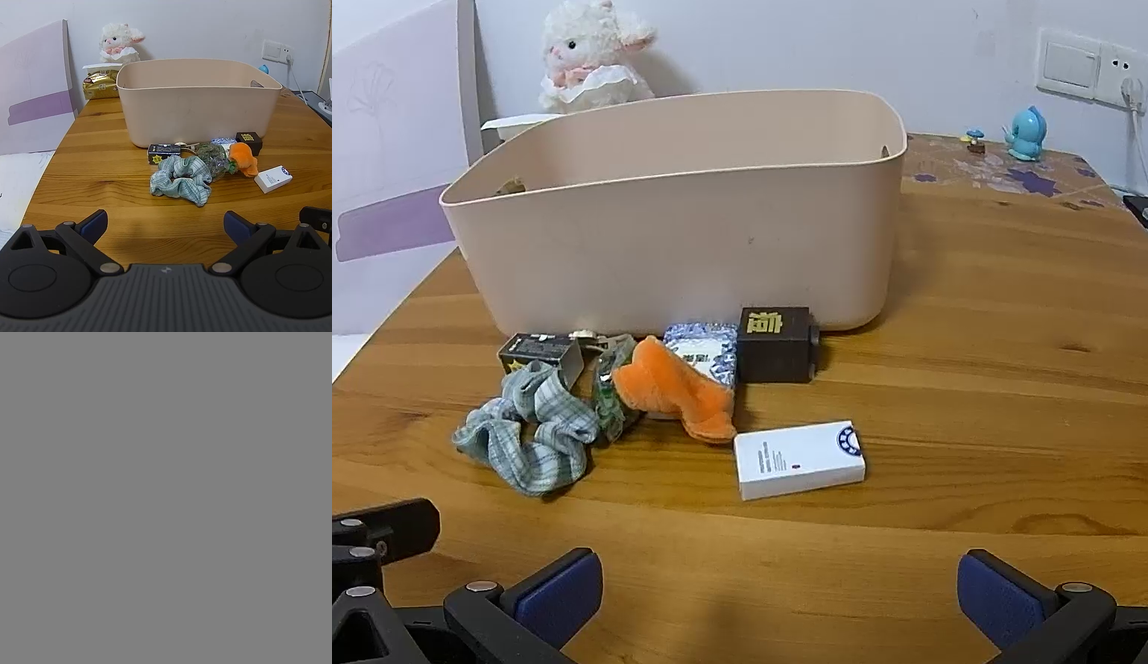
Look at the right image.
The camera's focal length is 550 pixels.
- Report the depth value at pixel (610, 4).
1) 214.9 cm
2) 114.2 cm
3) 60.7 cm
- 3
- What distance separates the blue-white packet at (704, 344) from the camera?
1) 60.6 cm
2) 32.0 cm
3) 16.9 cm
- 2
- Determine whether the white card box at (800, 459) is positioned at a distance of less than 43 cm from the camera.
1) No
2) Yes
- 2
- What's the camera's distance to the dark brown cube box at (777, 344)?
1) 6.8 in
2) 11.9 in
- 2
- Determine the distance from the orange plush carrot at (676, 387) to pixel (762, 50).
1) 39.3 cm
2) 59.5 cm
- 2
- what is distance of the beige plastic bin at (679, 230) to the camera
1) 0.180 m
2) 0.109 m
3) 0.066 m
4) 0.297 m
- 4
